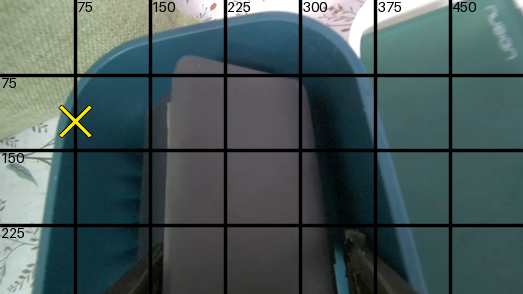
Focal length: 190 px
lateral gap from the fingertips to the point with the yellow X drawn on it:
113 millimeters to the left
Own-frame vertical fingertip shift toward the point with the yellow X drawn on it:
Up
